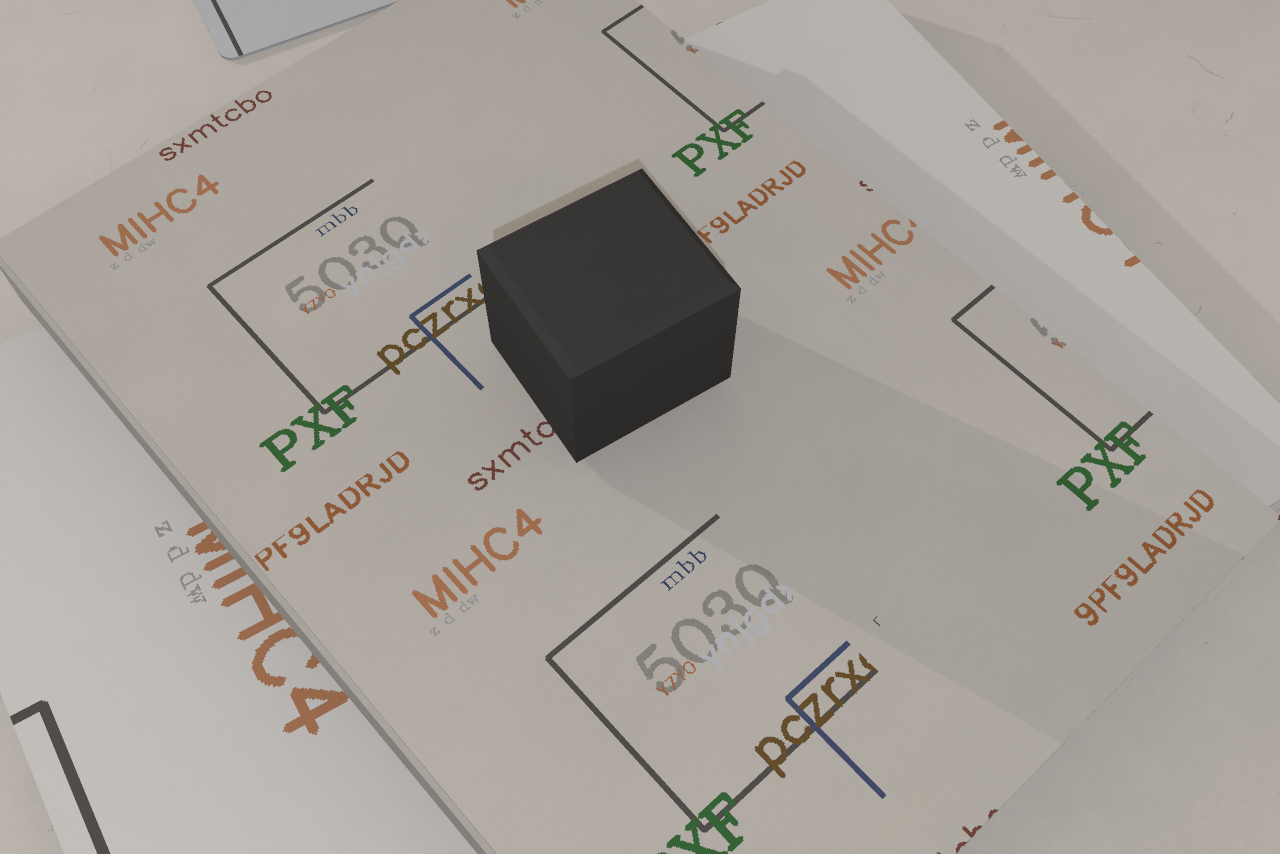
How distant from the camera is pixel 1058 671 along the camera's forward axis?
0.207 meters

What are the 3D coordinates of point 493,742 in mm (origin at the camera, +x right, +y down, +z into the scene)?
(-22, 46, 201)

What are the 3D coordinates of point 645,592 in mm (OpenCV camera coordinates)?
(1, 26, 213)

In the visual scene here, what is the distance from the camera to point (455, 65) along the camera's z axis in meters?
0.267

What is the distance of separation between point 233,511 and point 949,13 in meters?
0.196

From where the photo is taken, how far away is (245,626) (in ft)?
0.746

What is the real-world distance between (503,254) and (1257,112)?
18.3 cm

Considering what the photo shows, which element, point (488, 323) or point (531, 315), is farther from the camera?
point (488, 323)

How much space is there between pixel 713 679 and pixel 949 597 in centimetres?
3.9

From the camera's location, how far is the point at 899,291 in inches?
9.50

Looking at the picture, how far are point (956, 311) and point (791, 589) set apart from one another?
0.201ft

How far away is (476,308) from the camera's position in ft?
0.784

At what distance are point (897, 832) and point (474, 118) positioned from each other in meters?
0.150

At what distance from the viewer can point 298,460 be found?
0.735 ft

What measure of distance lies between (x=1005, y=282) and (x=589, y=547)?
0.102 metres

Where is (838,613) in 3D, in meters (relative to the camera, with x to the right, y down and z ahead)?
(0.031, 0.029, 0.211)

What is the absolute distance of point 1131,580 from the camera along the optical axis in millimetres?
214

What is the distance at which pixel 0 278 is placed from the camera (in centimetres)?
27.4

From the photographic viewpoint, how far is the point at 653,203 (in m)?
0.214
